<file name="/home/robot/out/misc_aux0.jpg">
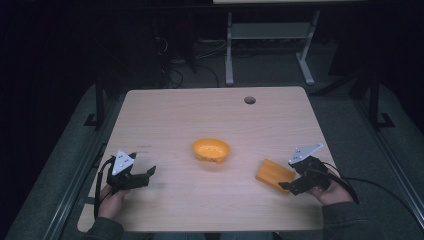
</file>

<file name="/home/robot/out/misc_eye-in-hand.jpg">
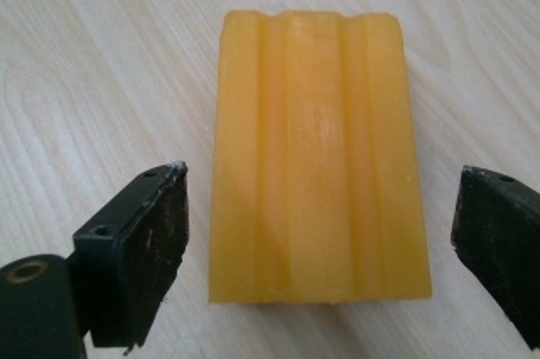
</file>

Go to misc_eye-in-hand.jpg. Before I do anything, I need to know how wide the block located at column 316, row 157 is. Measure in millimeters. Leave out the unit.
71
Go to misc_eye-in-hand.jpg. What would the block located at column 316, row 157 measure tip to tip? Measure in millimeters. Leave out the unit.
107
